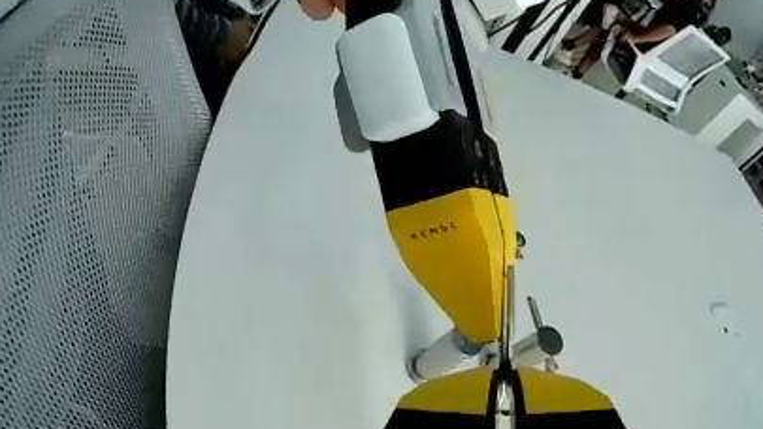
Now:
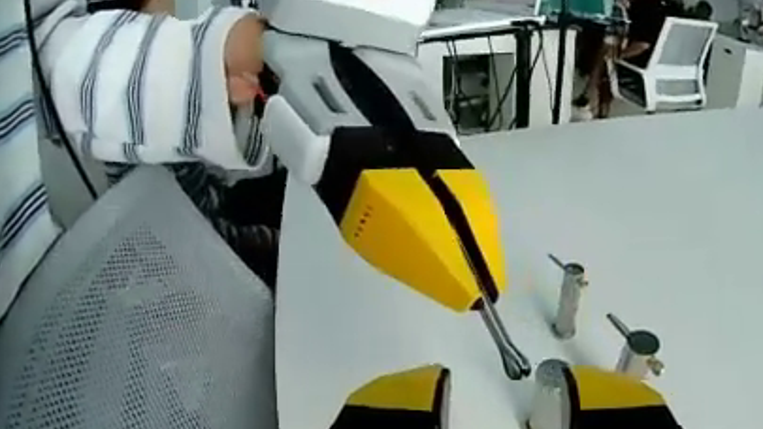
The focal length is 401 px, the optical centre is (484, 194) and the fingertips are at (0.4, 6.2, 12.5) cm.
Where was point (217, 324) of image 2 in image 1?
[148, 144]
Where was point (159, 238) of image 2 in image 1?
[124, 32]
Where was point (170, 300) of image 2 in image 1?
[112, 105]
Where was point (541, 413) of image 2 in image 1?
[432, 356]
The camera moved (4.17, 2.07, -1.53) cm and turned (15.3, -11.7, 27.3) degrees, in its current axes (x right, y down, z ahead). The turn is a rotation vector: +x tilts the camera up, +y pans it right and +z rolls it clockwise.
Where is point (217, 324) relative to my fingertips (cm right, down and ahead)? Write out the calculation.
Match in image 1: (148, 144)
Lens distortion: too large to triangulate
Depth ≈ 24.4 cm
Right of the camera ≈ -20.3 cm
Down from the camera ≈ 9.9 cm
From the fingertips = (right, down, depth) - fingertips = (-20.3, 9.9, 24.4) - (0.4, 6.2, 12.5) = (-20.7, 3.7, 11.9) cm
Between the fingers? no
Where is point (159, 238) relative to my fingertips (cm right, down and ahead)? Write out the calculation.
Match in image 1: (124, 32)
Lens distortion: too large to triangulate
Depth ≈ 21.7 cm
Right of the camera ≈ -23.5 cm
Down from the camera ≈ 3.1 cm
From the fingertips = (right, down, depth) - fingertips = (-23.5, 3.1, 21.7) - (0.4, 6.2, 12.5) = (-23.9, -3.1, 9.2) cm
Between the fingers? no
